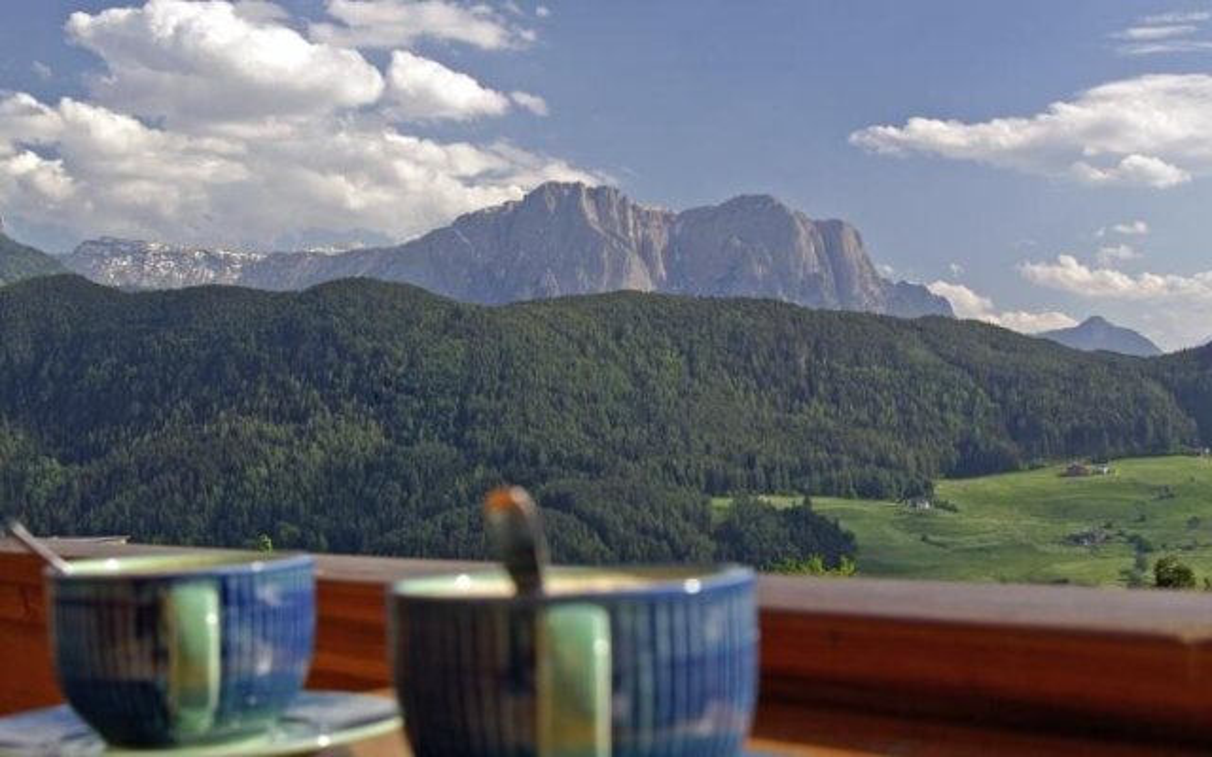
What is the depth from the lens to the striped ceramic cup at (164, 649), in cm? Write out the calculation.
Edges: (51, 644), (314, 644)
Physical span across the line of sight ≈ 16.8 cm
Span in pixels = 314 - 51 = 263 px
Focal length ≈ 1560 px
Distance = focal length * physical span / span in pixels = 1560 * 16.8 / 263 = 99.7 cm
